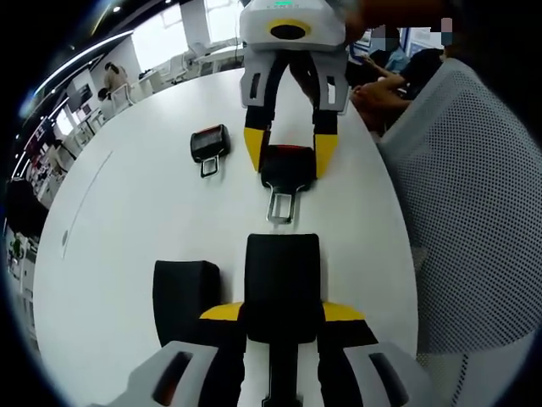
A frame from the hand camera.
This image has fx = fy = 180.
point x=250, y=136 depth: 16.7 centimetres
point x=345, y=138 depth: 22.0 centimetres
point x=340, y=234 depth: 15.3 centimetres
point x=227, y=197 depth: 17.7 centimetres
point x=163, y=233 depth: 15.9 centimetres
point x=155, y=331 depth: 11.0 centimetres
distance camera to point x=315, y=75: 12.8 centimetres
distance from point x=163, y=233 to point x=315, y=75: 21.7 centimetres
